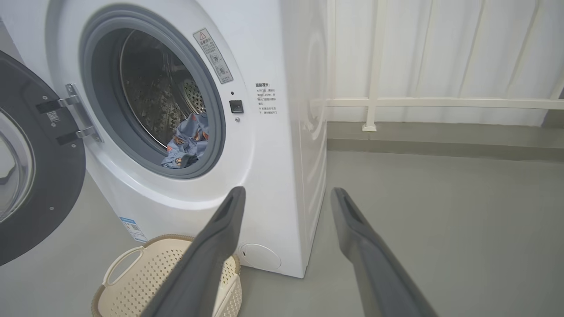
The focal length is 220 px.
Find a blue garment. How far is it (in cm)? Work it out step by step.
Pixel: (187, 145)
Edges: (176, 168), (201, 114)
Apparent size = √((201 - 176)² + (168 - 114)²) = 60 px
True size ≈ 15.6 cm
Depth = focal length × true size / apparent size = 220 × 15.6 / 60 = 57.2 cm
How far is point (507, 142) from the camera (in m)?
0.972
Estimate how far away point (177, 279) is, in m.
0.062
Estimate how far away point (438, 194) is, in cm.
84.1
